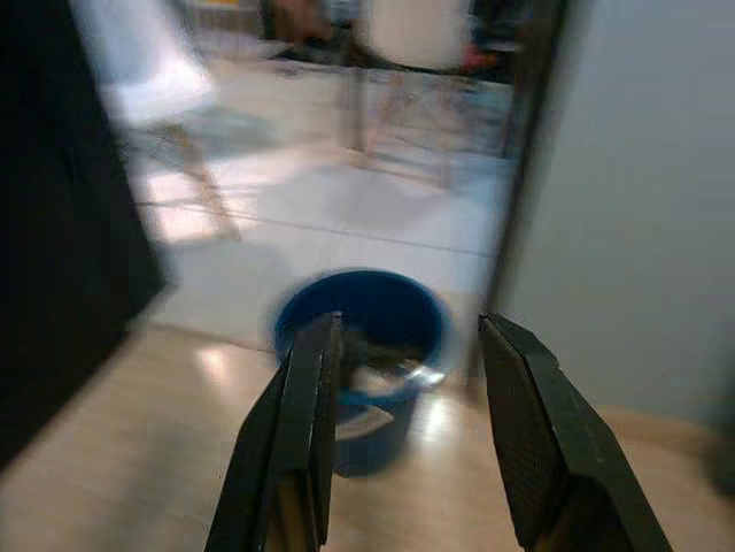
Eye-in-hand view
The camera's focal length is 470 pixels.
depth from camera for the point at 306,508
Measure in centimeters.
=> Its depth is about 7.0 cm.
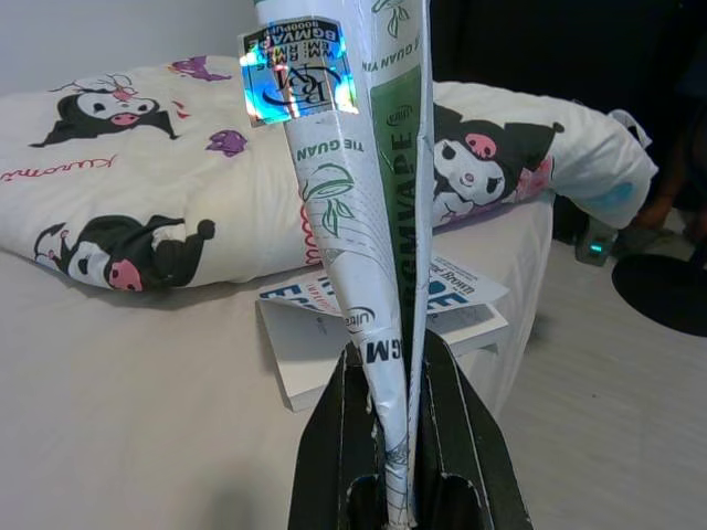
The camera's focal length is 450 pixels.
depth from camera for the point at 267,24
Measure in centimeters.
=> Its depth is about 8.6 cm.
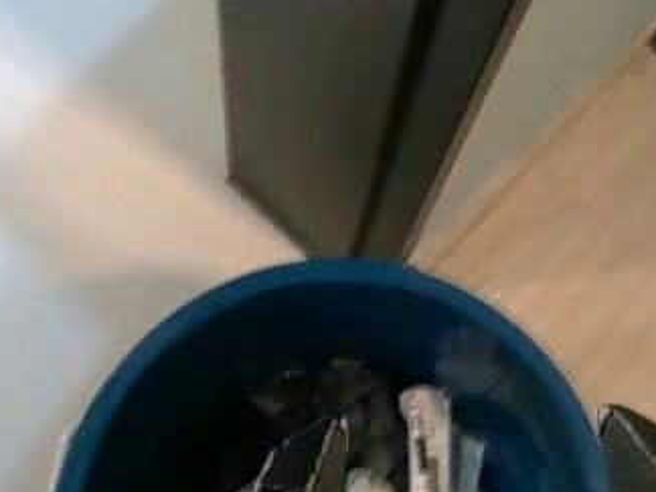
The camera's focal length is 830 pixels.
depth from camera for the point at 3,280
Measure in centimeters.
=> Its depth is about 70.9 cm.
